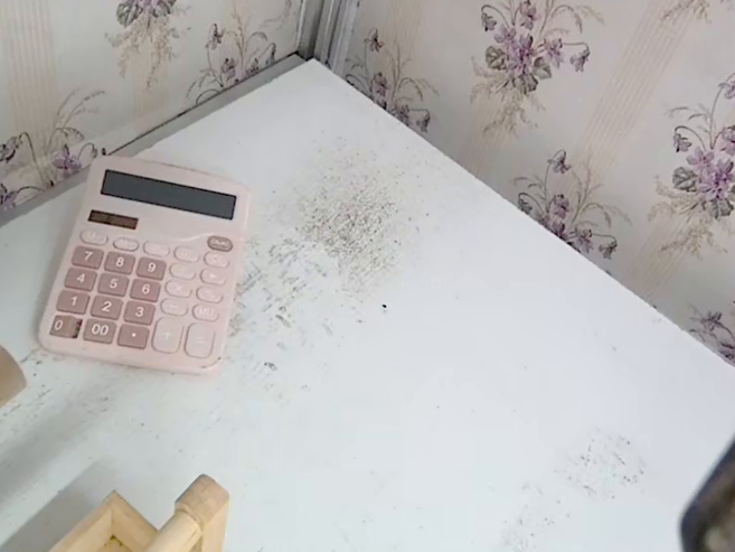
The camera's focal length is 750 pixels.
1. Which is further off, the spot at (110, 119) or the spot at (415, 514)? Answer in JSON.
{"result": "spot at (110, 119)"}
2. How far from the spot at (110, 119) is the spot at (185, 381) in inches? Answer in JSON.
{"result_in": 9.7}
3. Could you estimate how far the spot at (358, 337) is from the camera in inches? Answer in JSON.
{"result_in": 23.0}
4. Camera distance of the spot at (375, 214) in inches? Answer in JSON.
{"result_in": 26.3}
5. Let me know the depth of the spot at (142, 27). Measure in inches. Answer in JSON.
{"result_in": 24.6}
